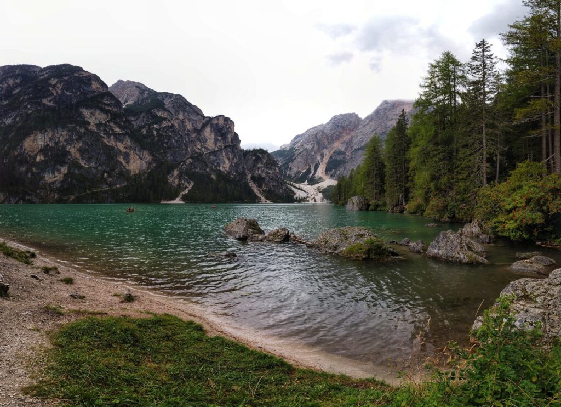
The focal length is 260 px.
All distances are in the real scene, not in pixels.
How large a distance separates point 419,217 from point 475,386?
61363mm

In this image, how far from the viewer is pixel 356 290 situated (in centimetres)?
1570

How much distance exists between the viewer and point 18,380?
4.79 m

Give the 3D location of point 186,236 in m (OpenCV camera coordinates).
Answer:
(-12.82, 4.52, 35.50)

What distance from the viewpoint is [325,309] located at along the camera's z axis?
13195mm

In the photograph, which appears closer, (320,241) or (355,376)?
(355,376)

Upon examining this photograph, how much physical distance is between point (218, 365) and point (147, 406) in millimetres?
2500

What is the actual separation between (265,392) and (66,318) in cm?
709

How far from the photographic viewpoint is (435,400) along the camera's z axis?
3.88 m

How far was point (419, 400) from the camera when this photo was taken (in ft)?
14.3

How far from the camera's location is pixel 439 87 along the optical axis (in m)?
50.0

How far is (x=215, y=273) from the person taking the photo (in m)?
18.9

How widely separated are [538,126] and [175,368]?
5160 cm

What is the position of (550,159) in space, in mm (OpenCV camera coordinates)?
(32388, -5228, 31234)

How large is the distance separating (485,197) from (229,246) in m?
31.3

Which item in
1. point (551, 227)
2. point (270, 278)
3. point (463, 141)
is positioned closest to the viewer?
point (270, 278)

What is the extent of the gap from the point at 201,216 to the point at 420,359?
222 feet

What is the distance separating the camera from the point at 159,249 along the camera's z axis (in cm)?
2673

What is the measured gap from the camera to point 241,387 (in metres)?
5.88

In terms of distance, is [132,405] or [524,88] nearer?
[132,405]

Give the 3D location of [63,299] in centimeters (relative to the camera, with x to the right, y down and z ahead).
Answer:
(-898, 395, 1076)

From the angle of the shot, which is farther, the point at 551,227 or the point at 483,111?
the point at 483,111

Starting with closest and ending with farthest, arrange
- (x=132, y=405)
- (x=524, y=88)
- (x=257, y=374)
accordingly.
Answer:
(x=132, y=405) < (x=257, y=374) < (x=524, y=88)
